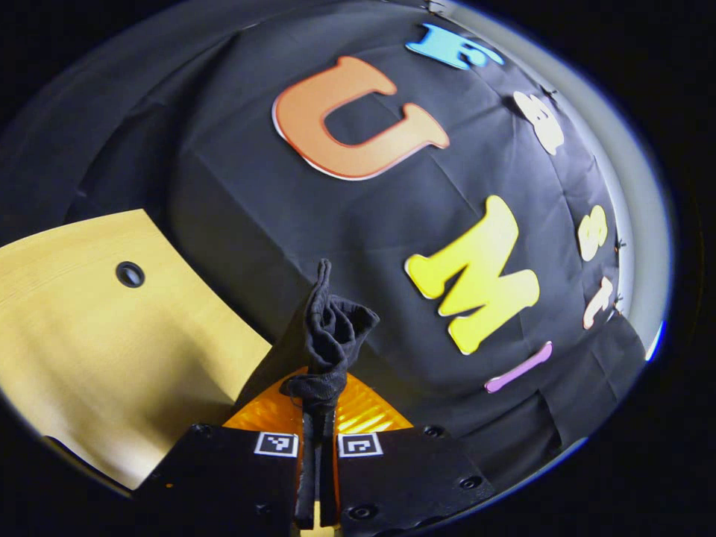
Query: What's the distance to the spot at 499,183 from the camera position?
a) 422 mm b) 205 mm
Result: a
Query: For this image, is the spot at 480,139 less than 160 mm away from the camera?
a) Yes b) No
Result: b
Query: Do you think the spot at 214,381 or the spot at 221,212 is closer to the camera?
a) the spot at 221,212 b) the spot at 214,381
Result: b
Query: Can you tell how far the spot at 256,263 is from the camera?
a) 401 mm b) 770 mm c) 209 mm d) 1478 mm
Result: a
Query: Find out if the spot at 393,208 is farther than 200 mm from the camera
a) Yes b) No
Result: a
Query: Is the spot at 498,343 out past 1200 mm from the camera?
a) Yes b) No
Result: b
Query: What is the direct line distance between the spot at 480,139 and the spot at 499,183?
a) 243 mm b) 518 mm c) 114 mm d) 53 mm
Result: c
